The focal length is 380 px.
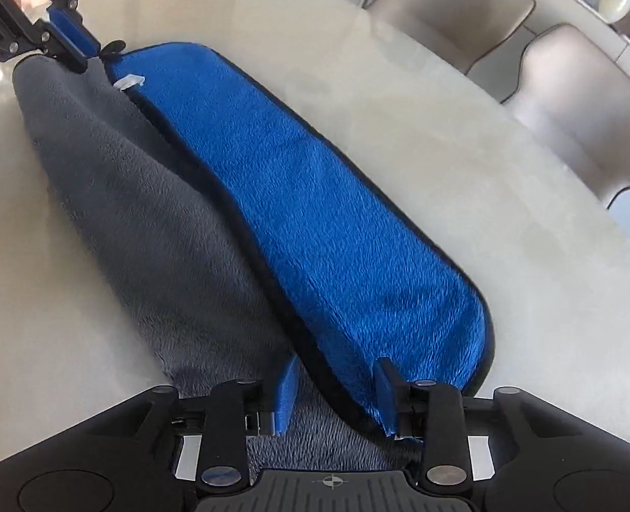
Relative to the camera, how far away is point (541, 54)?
68.9 cm

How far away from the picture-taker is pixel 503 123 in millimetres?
349

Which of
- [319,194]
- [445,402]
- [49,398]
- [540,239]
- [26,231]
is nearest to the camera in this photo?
[445,402]

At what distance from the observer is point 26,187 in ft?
0.54

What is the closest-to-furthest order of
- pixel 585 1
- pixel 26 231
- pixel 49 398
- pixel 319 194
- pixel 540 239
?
pixel 49 398 < pixel 26 231 < pixel 319 194 < pixel 540 239 < pixel 585 1

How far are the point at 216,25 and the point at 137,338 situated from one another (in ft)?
1.03

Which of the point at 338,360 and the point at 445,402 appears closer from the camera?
the point at 445,402

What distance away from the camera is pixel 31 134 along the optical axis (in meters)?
0.18

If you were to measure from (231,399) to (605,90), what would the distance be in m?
0.98

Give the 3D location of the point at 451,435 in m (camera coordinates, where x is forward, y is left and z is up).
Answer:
(0.068, -0.028, -0.037)

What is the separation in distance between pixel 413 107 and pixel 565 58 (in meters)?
0.70

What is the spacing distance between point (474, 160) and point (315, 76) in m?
0.15

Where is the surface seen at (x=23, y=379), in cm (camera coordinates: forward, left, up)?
(11.6, 12.1, -4.8)

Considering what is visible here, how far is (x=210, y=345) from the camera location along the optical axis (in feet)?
0.46

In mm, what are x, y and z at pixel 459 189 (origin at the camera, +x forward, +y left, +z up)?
(257, -103, 49)

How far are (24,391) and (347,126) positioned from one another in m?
0.25

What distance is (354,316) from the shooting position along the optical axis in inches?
6.80

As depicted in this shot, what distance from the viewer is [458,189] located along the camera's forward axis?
0.26 metres

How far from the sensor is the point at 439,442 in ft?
0.21

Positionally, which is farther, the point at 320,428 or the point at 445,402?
the point at 320,428

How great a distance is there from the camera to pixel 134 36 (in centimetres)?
27.7

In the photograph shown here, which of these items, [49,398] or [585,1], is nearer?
[49,398]

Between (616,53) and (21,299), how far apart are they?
119.9cm
